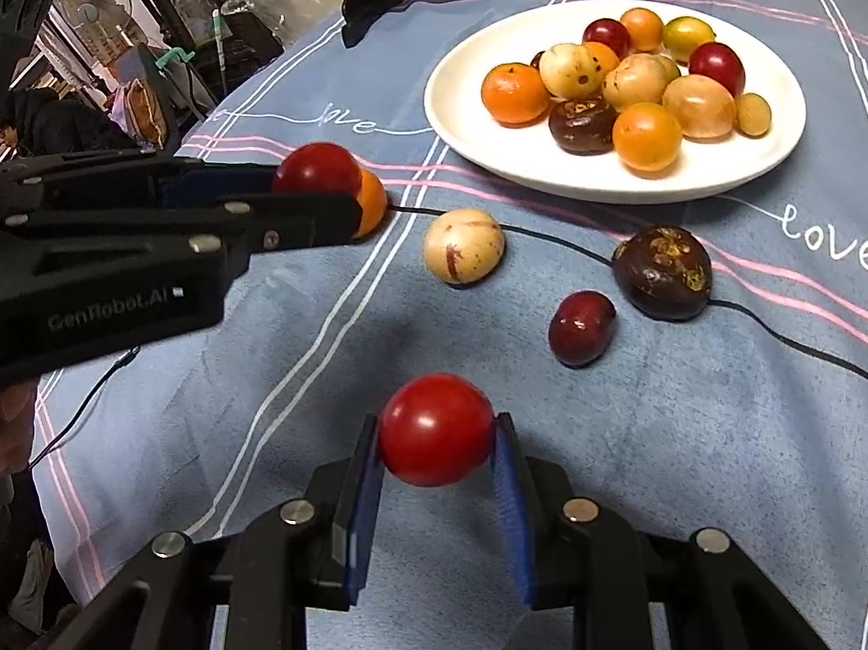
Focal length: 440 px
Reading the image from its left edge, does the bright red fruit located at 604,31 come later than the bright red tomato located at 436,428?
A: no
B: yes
B
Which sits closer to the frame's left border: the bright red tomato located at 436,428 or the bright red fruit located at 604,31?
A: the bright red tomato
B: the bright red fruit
A
